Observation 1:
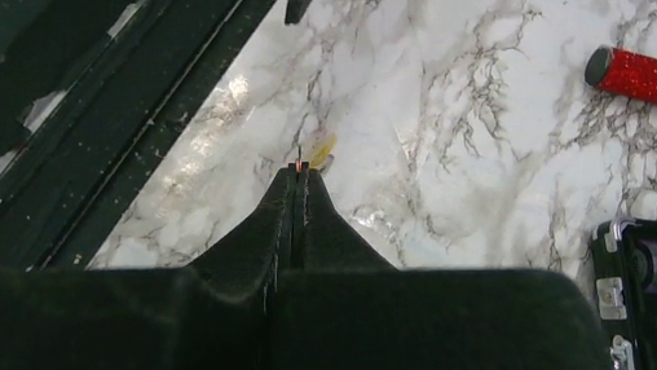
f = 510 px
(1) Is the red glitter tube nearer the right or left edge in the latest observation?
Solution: right
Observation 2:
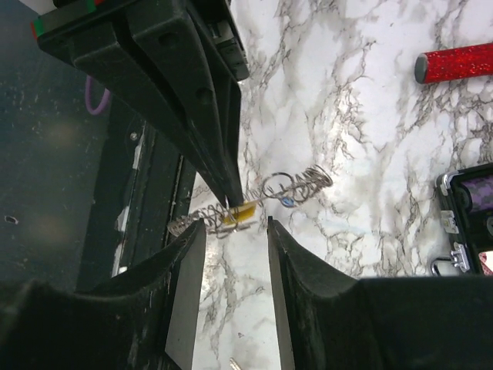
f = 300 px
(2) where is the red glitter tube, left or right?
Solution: right
